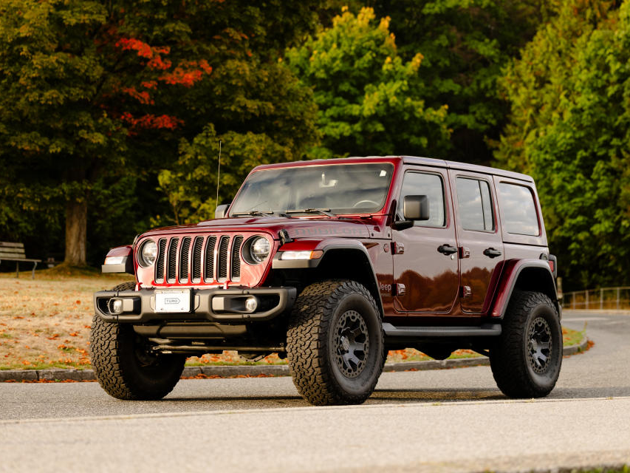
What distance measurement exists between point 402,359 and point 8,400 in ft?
25.6

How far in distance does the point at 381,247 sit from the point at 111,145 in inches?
806

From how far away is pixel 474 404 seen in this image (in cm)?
845

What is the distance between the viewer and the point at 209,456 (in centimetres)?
546

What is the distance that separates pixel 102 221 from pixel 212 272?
33362 millimetres

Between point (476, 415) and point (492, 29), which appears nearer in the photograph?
point (476, 415)

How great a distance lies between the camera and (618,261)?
153 ft

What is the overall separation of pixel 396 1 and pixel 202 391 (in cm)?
4502

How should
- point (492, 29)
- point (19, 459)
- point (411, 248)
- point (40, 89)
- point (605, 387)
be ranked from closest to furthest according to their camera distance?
1. point (19, 459)
2. point (411, 248)
3. point (605, 387)
4. point (40, 89)
5. point (492, 29)

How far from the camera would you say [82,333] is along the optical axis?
1618cm

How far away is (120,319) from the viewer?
31.2 feet

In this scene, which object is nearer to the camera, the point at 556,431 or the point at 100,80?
the point at 556,431

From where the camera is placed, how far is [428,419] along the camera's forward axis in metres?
7.27

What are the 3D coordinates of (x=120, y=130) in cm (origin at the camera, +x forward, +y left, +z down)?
(2920, 517, -282)

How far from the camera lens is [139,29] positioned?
29.1 meters

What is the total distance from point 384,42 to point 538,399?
39.2m

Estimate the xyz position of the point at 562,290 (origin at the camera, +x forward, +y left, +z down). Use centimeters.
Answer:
(5131, -1160, 255)

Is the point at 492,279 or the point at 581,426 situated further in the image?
the point at 492,279

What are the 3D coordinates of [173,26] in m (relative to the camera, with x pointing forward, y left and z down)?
(28.88, 3.73, -5.52)

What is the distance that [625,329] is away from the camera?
27474 mm

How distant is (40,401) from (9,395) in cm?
74

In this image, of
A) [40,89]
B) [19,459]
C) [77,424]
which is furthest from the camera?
[40,89]

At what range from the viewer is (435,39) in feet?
178
